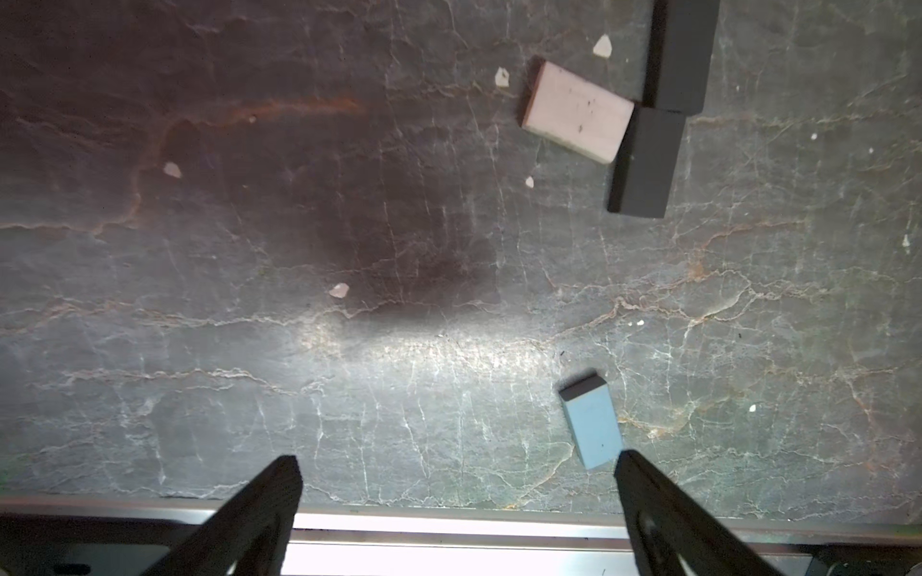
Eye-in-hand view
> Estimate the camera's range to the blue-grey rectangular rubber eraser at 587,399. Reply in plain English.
The depth is 17.3 cm.
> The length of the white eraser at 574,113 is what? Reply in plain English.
Around 4.5 cm long.
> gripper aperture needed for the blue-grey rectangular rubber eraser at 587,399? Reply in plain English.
It's about 2.6 cm across.
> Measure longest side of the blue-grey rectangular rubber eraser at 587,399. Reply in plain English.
Estimated 4.8 cm.
